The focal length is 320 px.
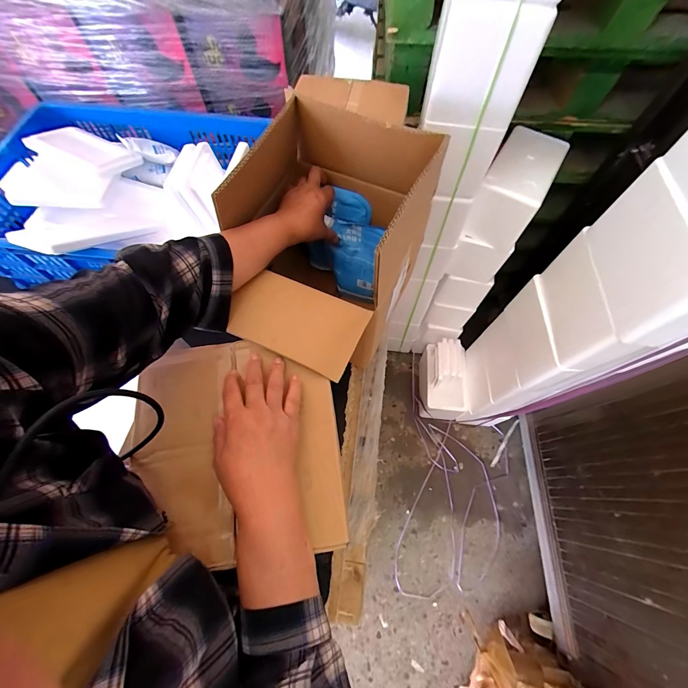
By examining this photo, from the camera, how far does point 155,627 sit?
0.226m

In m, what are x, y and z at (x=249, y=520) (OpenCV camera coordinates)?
(-0.089, 0.166, 0.300)

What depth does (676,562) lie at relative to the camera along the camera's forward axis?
0.637 meters

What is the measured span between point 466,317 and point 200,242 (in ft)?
3.276

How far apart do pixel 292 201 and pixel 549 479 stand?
1.131m

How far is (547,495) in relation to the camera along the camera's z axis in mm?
1041

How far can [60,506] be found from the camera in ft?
0.766

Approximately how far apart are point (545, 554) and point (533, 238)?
3.618ft

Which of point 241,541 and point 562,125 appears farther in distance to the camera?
point 562,125

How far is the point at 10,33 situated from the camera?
0.852 metres

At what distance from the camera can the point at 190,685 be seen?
0.706ft

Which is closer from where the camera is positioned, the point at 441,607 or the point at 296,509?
the point at 296,509

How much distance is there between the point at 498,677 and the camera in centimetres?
89.4

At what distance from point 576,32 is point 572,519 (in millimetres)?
1224

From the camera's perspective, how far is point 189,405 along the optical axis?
0.410 metres

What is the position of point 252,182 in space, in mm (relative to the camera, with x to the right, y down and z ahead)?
(-133, -234, 464)

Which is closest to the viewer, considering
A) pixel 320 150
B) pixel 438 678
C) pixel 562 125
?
pixel 320 150

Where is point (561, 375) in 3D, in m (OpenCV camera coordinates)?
(0.550, 0.079, 0.808)

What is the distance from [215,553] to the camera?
335mm

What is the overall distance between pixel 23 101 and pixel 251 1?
83.4cm

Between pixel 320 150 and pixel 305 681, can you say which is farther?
pixel 320 150

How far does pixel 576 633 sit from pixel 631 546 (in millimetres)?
376

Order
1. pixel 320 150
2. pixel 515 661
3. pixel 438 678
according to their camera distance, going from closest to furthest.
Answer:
1. pixel 320 150
2. pixel 515 661
3. pixel 438 678
